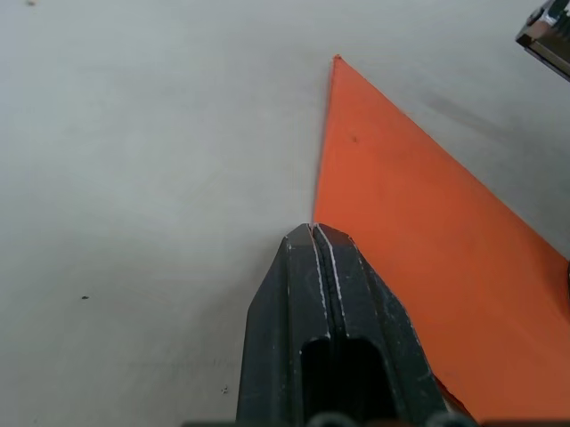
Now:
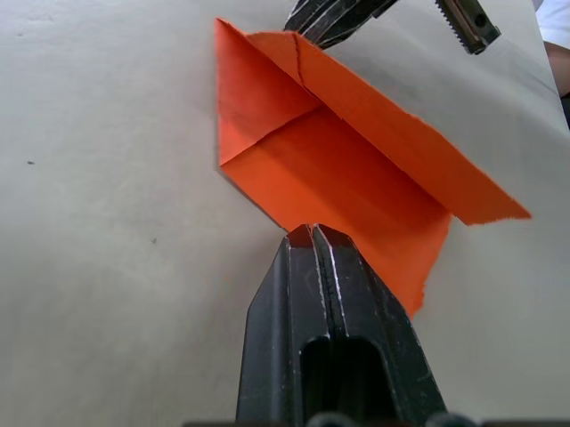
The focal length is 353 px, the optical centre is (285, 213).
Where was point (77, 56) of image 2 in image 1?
[147, 125]
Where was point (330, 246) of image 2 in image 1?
on the gripper
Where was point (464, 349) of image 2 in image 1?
out of view
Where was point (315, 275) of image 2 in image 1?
on the gripper
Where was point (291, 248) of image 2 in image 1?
on the gripper
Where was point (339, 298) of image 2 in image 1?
on the gripper
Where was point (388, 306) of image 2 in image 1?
on the gripper
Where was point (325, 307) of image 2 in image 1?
on the gripper
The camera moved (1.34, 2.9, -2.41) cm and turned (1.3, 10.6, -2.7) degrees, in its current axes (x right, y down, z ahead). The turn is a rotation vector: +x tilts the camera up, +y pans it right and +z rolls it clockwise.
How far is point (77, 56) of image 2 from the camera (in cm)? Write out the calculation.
Match in image 1: (147, 125)
Lens distortion: small
With the camera's turn undone = (147, 125) rotated by (-1.3, -10.6, 2.7) degrees = (71, 117)
Disparity in y = 117 - 56 = 61 px
Pixels from centre = 117 - 213 = -96 px
Depth = (focal length * move down - pixels from centre * move ahead) / disparity = (353 * 2.9 - (-96) * (-2.41)) / 61 = (1023.7 - 231.36) / 61 = 792.34 / 61 = 13.0 cm
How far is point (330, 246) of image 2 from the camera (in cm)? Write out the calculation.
Match in image 1: it moves with the camera, so can't triangulate
Depth: about 7.7 cm
